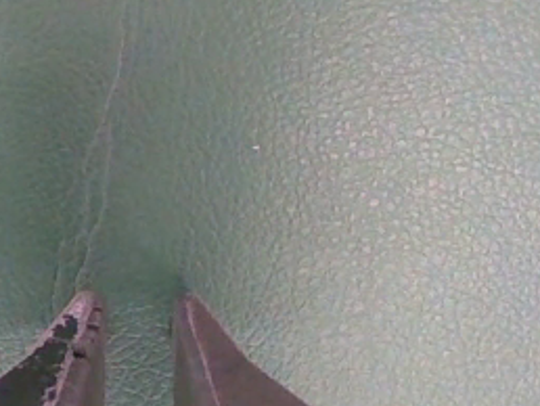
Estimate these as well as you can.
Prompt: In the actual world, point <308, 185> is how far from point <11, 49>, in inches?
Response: 2.3 in

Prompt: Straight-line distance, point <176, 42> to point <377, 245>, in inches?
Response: 2.0 in

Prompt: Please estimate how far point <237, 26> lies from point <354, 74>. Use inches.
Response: 0.9 in

